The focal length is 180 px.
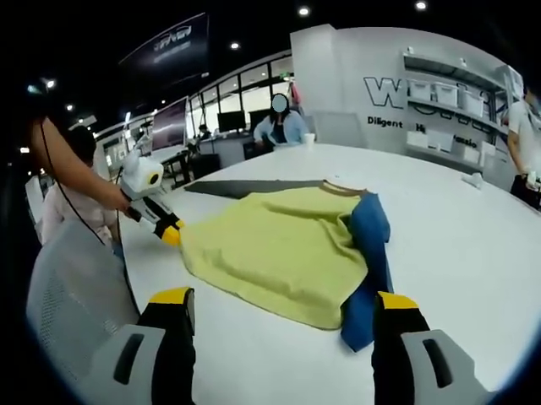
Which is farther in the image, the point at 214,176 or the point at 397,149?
the point at 397,149

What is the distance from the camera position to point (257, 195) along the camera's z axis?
17.30 inches

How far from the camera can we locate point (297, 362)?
12.5 cm

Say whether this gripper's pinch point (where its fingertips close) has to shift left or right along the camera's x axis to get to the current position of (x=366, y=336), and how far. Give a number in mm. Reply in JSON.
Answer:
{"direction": "right", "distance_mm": 70}

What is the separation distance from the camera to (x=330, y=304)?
171 mm

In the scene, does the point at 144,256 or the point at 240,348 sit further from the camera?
the point at 144,256

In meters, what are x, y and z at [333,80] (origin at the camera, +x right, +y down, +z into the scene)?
(0.773, -1.915, 2.028)

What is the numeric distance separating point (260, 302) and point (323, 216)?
0.20 meters

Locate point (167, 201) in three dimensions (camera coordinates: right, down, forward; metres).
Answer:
(-0.369, -0.031, 0.501)

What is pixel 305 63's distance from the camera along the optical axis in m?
2.06

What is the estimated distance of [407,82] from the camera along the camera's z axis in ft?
3.88

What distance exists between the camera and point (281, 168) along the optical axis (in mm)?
659

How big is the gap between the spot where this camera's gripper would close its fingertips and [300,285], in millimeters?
87

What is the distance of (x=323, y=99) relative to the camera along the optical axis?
2.25 meters

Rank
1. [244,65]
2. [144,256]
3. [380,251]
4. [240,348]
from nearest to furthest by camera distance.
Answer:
[240,348], [380,251], [144,256], [244,65]

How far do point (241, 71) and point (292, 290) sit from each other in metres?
4.87

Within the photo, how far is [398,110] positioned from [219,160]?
2.73 metres

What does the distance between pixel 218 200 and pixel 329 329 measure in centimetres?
40.9

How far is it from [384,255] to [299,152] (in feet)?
2.70

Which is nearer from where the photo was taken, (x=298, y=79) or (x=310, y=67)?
(x=310, y=67)

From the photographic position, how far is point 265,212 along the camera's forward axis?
0.38 metres

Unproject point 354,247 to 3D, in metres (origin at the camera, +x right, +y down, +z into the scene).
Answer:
(0.108, 0.054, 0.242)

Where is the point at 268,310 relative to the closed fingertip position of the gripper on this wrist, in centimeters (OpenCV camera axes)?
(-2.5, 5.7, 5.2)

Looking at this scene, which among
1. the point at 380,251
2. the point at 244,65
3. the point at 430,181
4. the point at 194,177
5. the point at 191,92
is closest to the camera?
the point at 380,251

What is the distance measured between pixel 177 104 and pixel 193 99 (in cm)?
614.3

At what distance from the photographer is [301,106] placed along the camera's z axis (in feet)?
8.05

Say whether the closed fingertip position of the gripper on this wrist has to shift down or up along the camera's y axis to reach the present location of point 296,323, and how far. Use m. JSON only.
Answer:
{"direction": "down", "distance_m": 0.067}
